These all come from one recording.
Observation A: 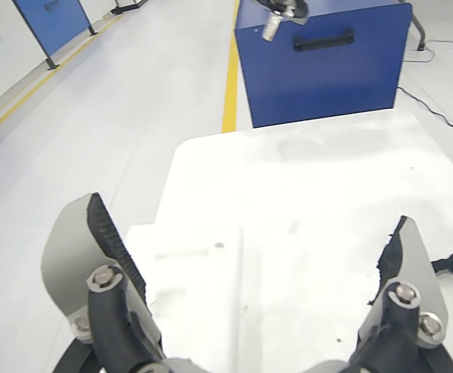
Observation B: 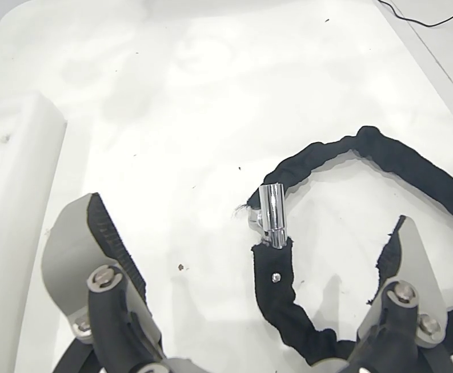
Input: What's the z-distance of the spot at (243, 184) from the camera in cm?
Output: 25.8 cm.
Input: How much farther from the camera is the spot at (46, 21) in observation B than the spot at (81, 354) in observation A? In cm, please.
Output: 39.5 cm.
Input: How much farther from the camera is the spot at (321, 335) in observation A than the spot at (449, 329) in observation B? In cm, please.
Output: 17.9 cm.
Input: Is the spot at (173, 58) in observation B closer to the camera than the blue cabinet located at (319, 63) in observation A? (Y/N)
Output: Y.
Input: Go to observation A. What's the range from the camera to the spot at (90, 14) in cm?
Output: 476.7 cm.
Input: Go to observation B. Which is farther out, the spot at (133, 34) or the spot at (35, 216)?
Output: The spot at (133, 34).
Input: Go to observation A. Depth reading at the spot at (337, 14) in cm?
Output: 59.7 cm.
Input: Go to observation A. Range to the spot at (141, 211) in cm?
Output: 147.9 cm.
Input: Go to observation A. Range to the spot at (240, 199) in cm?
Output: 55.5 cm.
